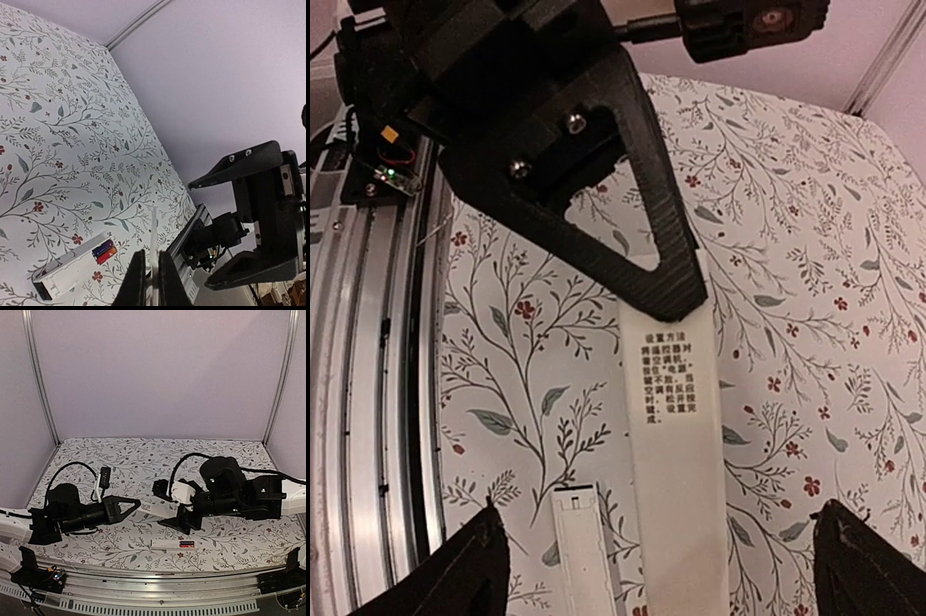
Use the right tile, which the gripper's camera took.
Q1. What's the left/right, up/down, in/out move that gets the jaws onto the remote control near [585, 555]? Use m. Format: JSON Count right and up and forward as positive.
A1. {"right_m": -0.043, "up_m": -0.150, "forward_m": 0.086}

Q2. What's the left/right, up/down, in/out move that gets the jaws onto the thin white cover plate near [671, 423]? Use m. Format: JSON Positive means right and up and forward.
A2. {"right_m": 0.004, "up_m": 0.002, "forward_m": 0.037}

